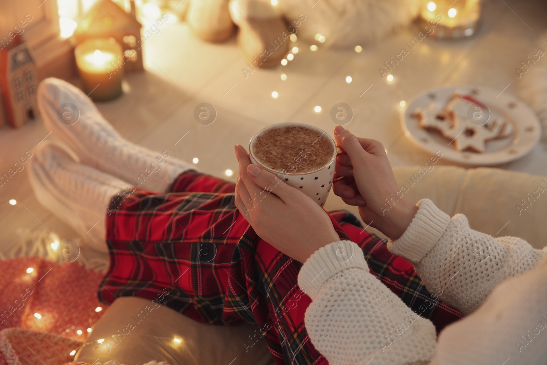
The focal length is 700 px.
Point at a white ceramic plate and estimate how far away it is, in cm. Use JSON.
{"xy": [494, 146], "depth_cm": 119.6}
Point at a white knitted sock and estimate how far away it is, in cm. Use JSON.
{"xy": [103, 139], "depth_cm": 102.1}
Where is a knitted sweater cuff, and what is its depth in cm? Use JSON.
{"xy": [329, 265], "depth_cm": 67.7}
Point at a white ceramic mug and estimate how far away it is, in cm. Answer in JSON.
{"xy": [307, 179], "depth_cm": 72.0}
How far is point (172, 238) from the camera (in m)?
0.832
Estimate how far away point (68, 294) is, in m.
0.954
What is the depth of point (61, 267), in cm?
98.6
